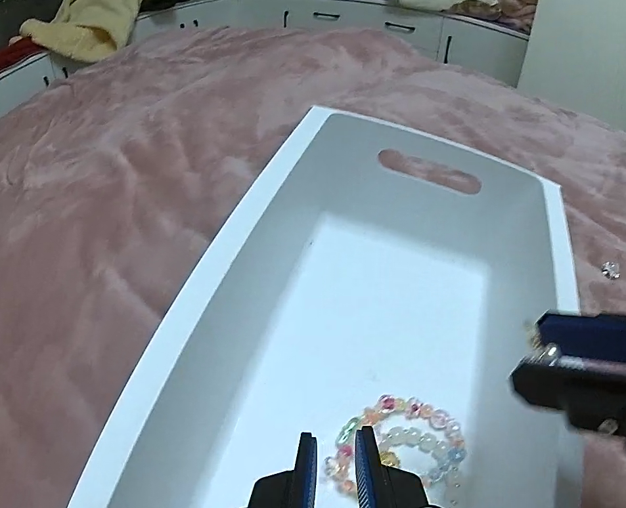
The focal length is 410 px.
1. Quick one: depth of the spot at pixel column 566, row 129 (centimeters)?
56.4
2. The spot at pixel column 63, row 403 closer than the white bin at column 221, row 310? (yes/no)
No
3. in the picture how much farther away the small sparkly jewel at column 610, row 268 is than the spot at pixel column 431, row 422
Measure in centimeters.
10.4
